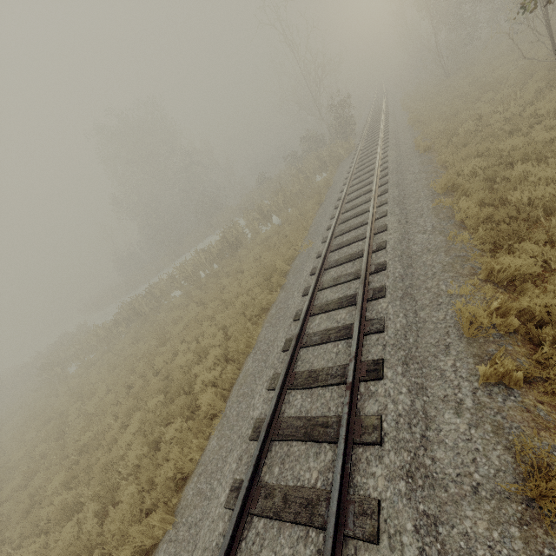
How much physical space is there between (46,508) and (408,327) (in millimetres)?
10800

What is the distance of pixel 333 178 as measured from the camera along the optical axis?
19719 mm

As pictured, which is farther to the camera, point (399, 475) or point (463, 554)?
point (399, 475)

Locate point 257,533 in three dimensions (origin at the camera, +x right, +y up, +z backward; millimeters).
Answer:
(-282, -3532, -3838)

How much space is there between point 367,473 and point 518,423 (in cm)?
191

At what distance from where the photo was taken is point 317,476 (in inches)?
156

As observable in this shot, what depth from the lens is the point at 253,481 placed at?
14.4 ft

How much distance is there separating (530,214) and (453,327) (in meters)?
3.75

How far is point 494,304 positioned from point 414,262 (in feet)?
7.96

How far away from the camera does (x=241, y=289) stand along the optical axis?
12.7 meters

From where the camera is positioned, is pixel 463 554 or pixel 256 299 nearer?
pixel 463 554

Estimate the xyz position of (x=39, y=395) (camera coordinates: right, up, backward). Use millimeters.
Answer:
(-17076, -8429, -19906)

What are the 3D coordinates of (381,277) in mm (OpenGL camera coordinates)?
(2513, 11, -6730)

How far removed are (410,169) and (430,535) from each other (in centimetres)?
1205

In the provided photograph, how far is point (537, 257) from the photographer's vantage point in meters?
5.02

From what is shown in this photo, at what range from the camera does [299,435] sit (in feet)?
15.1

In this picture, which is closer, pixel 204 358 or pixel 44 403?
pixel 204 358

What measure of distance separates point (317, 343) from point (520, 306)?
11.7 ft

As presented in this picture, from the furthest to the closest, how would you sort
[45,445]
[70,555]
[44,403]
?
[44,403], [45,445], [70,555]

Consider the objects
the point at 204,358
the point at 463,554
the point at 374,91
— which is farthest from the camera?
the point at 374,91

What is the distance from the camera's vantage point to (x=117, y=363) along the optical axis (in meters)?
15.2

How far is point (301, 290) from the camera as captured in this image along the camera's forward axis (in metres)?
8.60

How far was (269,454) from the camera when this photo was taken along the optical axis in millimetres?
4703
